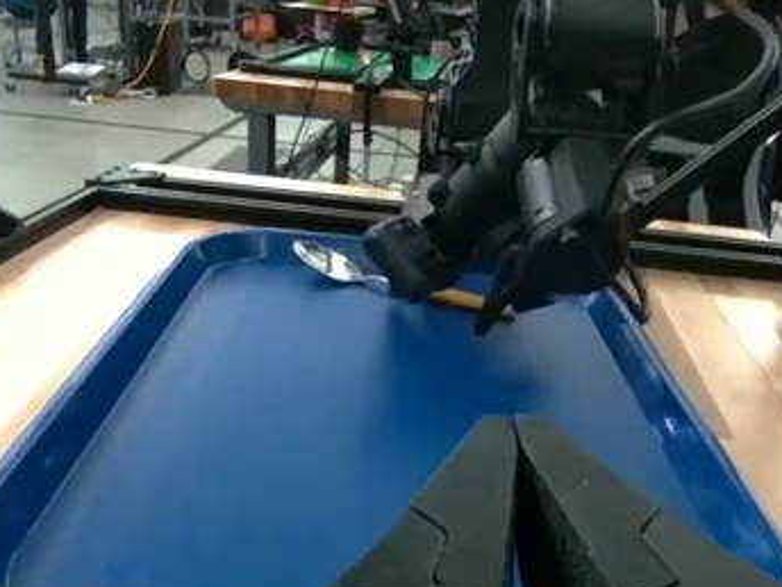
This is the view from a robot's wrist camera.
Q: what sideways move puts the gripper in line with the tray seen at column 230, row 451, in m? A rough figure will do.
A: Left 0.12 m.
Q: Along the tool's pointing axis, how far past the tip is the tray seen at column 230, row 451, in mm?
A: 239 mm.
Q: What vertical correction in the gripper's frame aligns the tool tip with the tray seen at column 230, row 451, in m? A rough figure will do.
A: Down 0.14 m.
